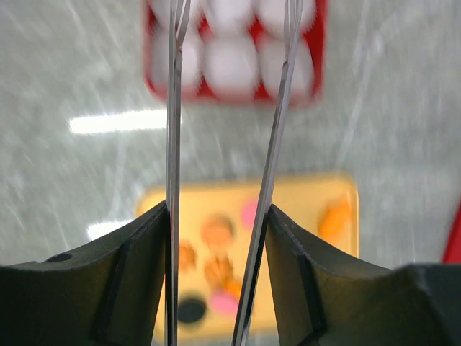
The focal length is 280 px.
To get the black round at [192, 306] over to the yellow tray at [303, 197], would it have to go right or left in the image?

right

With the yellow tray at [303, 197] as the reference, is the black round at [192, 306] down or up on screen?

down

Hey, are your fingertips off to the right of the orange cookie at [217, 227]?

yes

Which direction on screen, down or up, brings the orange cookie at [217, 227] to the black round at [192, 306]?

down

